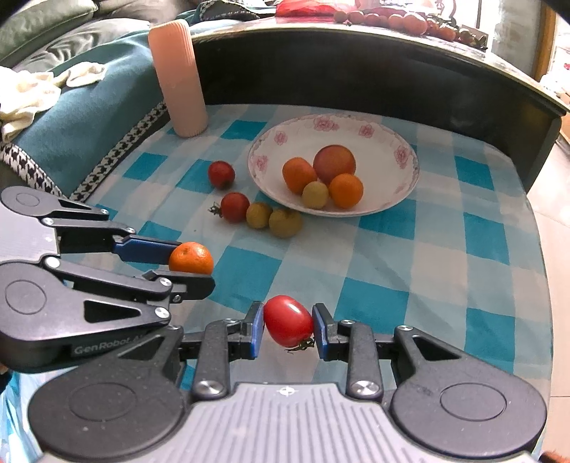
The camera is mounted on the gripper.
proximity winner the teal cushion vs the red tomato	the red tomato
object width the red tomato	1 in
